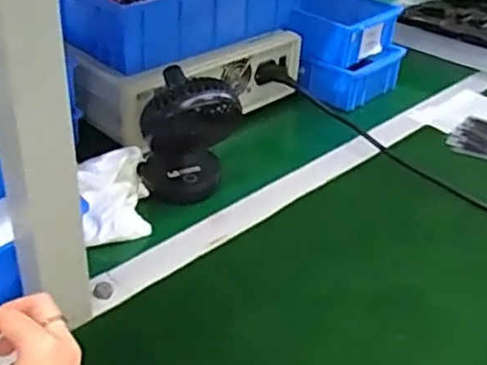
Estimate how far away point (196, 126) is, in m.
0.618
